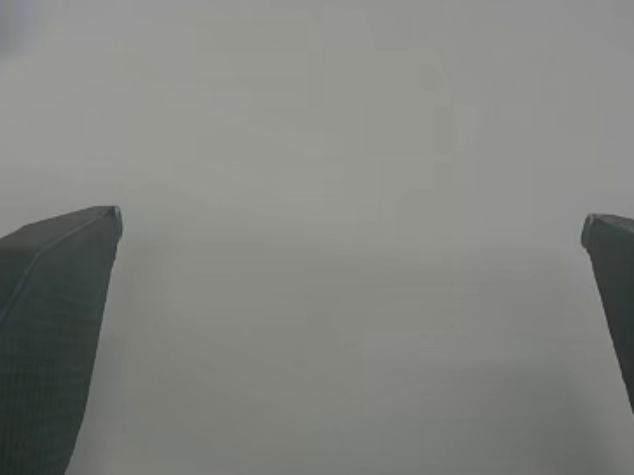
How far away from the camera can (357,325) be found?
110 millimetres

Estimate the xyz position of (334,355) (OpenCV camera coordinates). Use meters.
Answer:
(0.003, 0.018, 0.106)

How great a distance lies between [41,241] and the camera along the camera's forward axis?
0.250 ft

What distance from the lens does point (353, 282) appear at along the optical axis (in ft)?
0.38

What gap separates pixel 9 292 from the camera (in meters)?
0.07

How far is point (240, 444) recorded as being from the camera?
0.10m

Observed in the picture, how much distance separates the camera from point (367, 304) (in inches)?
4.40

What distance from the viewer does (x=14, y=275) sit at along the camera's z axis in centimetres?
7.0

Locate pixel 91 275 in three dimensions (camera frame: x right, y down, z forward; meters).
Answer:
(-0.029, 0.005, 0.087)

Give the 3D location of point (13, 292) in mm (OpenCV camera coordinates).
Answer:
(-30, 5, 68)

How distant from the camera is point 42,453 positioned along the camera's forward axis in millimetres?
72

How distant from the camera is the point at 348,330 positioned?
0.11 meters
